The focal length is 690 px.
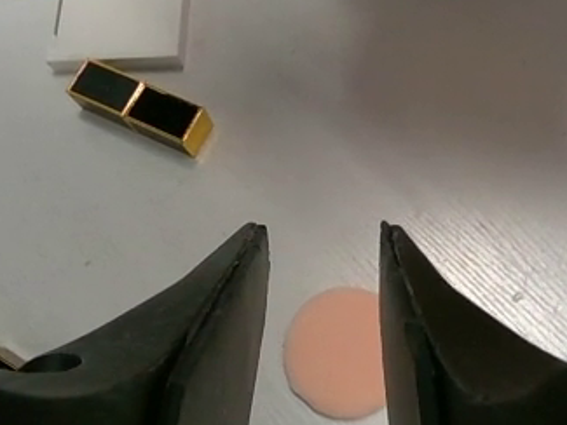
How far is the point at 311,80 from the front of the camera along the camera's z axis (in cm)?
37.9

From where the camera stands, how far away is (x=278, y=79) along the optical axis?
1.254ft

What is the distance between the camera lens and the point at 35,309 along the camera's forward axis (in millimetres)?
366

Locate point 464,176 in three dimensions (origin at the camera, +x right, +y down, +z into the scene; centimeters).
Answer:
(9.5, -1.9, 35.1)

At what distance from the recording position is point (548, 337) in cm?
32.3

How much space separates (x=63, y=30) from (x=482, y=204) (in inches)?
10.09

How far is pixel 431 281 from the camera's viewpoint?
0.350 ft

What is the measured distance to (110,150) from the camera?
15.16 inches

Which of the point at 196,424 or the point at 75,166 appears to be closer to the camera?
the point at 196,424

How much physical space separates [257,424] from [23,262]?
0.150 metres

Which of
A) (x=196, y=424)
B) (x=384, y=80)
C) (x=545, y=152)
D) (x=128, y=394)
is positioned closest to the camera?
(x=128, y=394)

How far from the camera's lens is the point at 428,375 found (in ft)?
0.250

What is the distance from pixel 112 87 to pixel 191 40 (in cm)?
5.6

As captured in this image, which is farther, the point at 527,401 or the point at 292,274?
the point at 292,274

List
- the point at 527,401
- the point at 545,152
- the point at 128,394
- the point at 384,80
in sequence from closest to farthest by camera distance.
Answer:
the point at 527,401 < the point at 128,394 < the point at 545,152 < the point at 384,80

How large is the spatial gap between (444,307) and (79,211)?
1.018 ft

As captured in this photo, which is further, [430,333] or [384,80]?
[384,80]

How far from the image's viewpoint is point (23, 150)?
393 millimetres

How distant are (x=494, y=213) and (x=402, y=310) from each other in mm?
260

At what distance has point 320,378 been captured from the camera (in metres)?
0.331

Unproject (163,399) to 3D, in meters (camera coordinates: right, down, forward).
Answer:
(-0.012, 0.019, 0.072)

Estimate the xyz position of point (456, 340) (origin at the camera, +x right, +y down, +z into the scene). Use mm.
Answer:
(22, 16, 85)

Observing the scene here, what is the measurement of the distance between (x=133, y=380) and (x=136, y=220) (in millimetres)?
308
